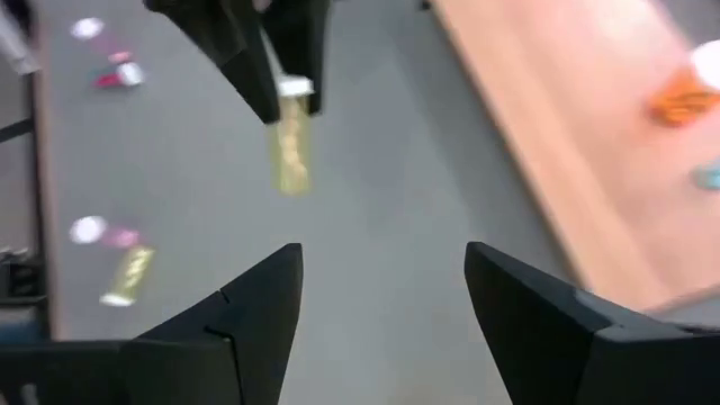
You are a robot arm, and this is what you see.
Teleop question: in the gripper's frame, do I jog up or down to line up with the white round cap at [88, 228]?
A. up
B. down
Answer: B
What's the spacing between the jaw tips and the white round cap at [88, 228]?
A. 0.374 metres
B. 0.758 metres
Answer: A
